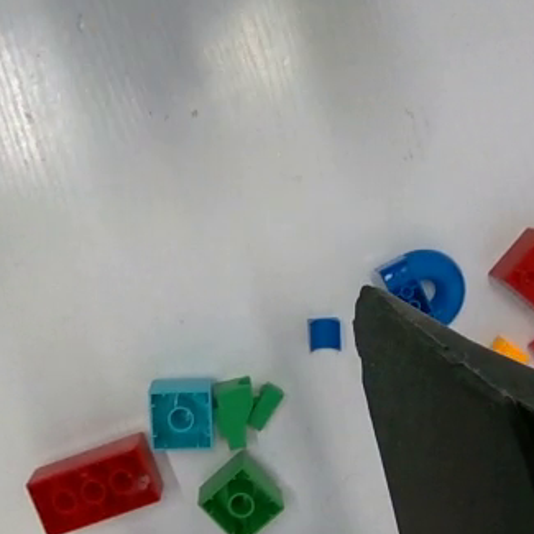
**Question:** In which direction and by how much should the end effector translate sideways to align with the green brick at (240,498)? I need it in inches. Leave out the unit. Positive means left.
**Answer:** -1.2

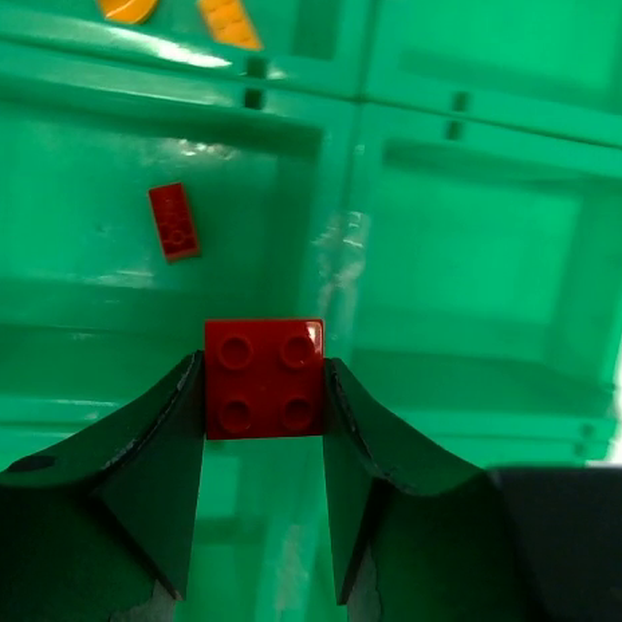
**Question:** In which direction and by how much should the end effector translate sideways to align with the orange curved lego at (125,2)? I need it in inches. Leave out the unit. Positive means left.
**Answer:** 2.4

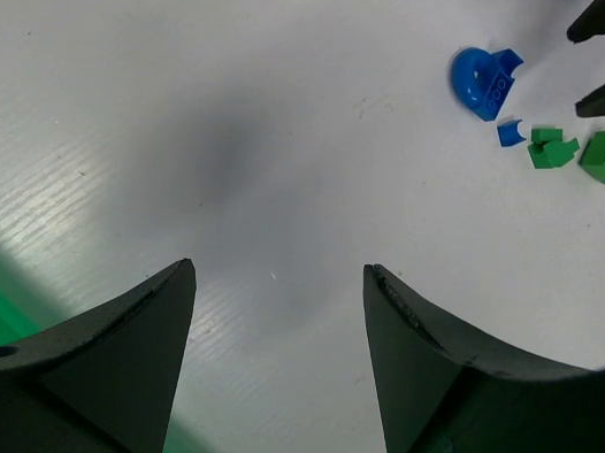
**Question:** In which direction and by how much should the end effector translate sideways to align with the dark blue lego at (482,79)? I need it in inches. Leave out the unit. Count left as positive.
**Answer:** -5.1

